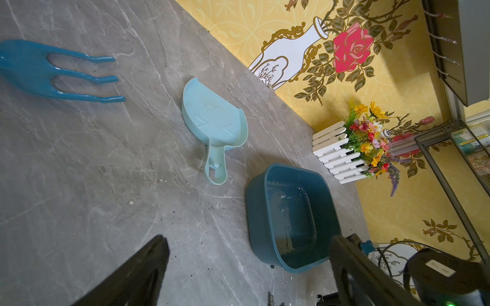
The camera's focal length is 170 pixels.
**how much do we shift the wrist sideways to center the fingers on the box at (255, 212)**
right by 15 mm

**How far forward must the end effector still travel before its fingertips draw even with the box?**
154 mm

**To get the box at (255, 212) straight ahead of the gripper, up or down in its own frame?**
down

